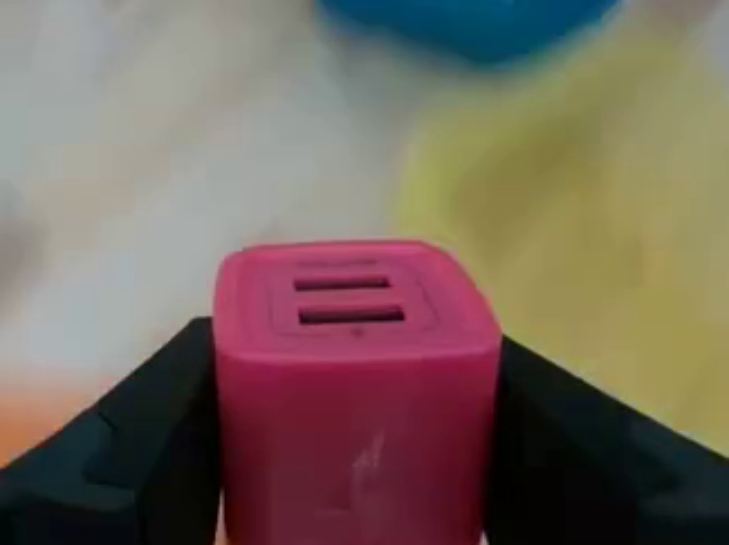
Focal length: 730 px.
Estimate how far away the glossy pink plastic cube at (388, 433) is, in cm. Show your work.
Actual size ≈ 3.0 cm
Edges: (220, 433), (492, 433)
Apparent size = 492 - 220 = 272 px
Depth = focal length · actual size / apparent size = 730 · 3.0 / 272 = 8.1 cm
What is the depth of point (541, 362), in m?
0.09
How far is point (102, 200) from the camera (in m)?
0.29
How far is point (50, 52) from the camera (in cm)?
31.0
